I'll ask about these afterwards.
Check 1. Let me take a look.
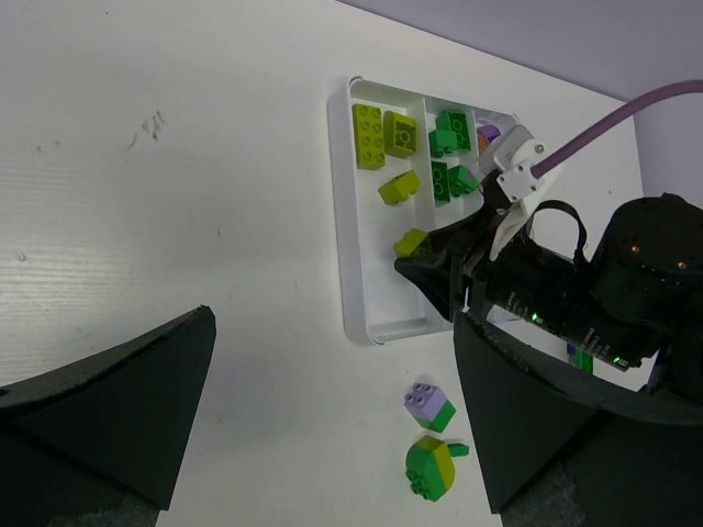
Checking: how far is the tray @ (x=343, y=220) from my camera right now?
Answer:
43.3 cm
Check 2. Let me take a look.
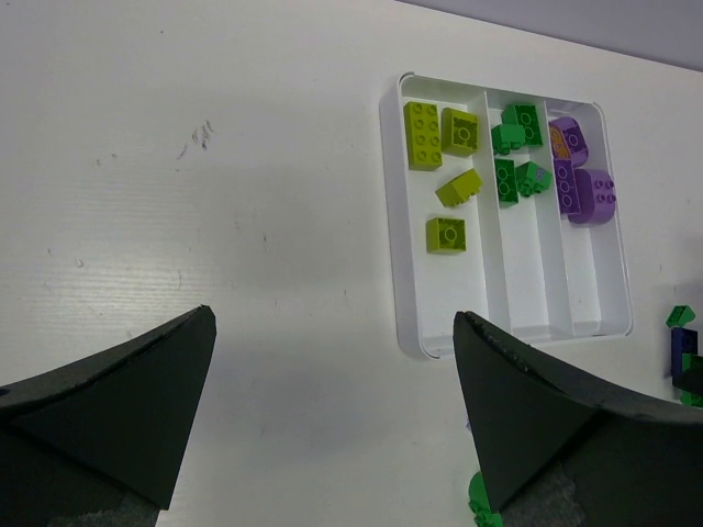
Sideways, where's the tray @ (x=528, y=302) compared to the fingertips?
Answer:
right 19.6 cm
